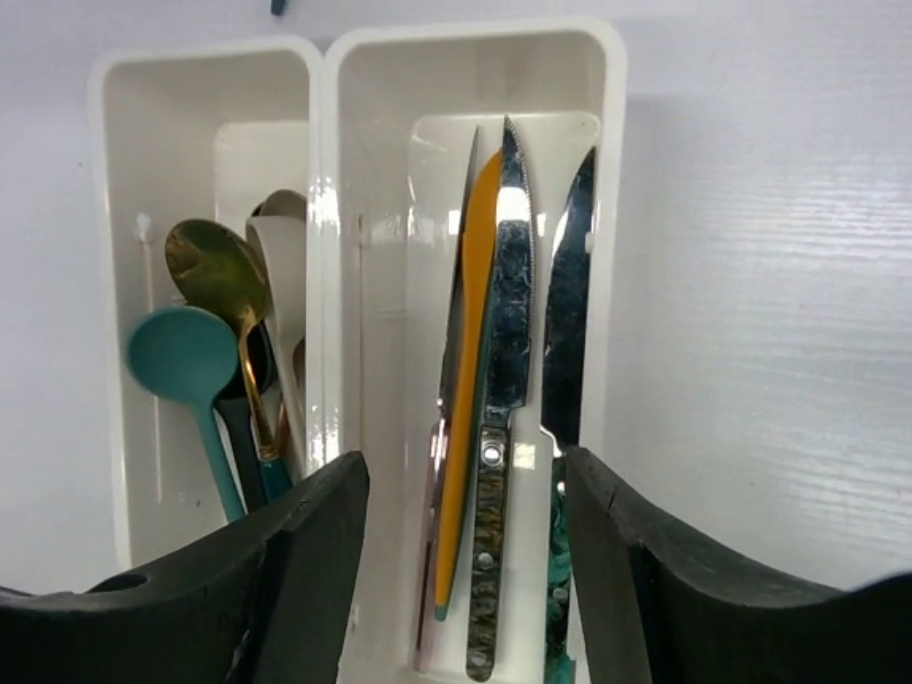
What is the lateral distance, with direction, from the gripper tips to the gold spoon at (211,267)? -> 4.0 inches left.
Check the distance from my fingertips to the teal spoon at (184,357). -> Approximately 6.3 inches.
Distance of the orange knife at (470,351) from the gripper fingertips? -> Approximately 4.2 inches.
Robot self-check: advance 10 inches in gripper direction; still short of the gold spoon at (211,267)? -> No.
